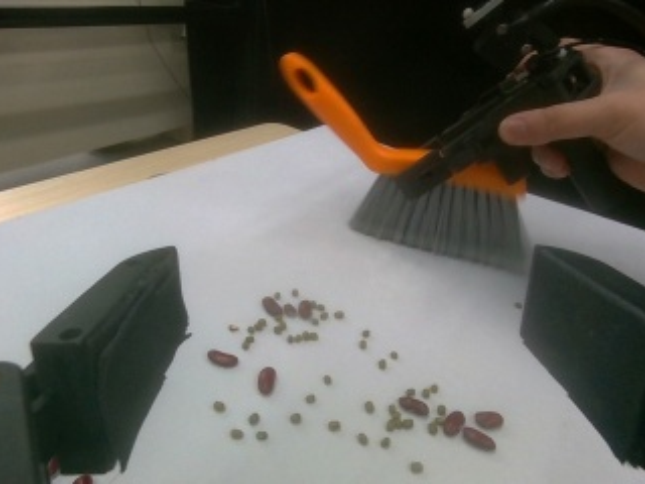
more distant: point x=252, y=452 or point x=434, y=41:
point x=434, y=41
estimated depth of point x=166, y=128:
1.58 metres
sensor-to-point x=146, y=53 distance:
1.42 metres
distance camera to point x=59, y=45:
1.24 metres
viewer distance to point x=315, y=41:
1.14 metres
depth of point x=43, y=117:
1.28 metres
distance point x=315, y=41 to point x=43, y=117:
0.85 metres
